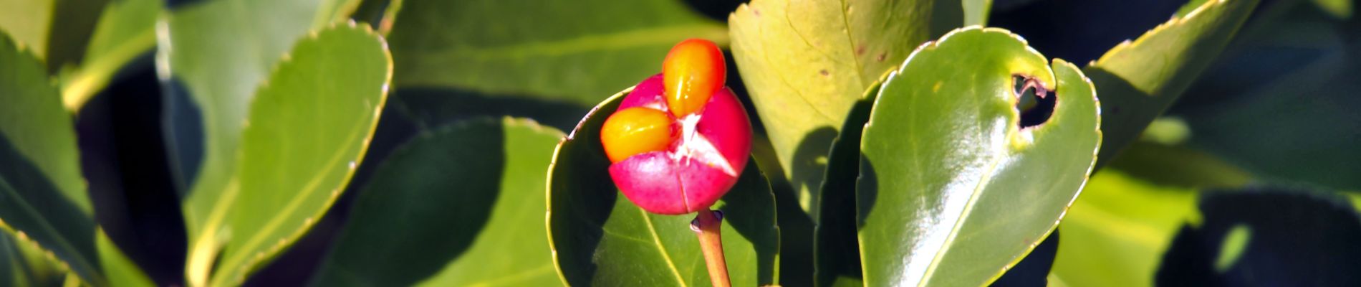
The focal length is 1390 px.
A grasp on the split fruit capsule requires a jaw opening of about 0.9 centimeters.
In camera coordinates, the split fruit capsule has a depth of 8.9 centimeters.
